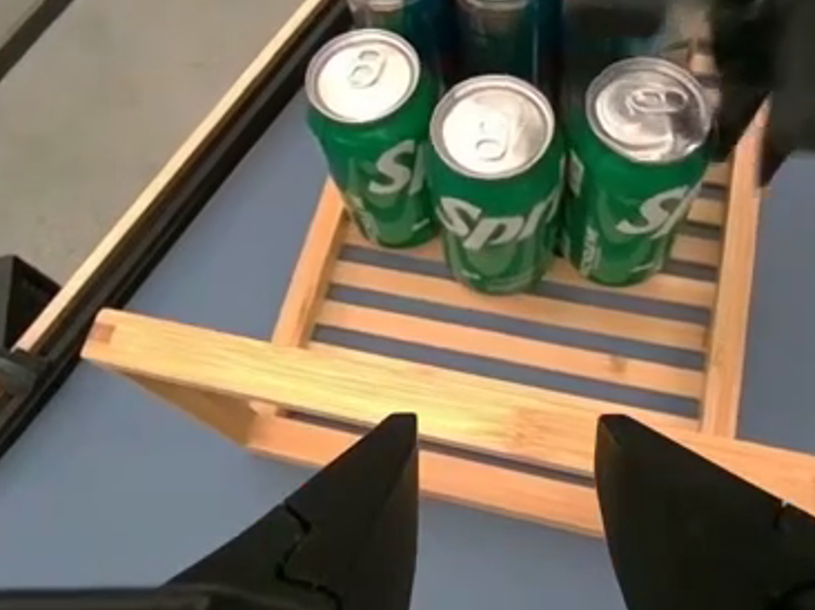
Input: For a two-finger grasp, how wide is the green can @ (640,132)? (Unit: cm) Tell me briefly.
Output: The green can @ (640,132) has a width of 6 centimeters.
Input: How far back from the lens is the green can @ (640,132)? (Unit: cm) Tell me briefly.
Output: The camera sees the green can @ (640,132) at a depth of 31 centimeters.
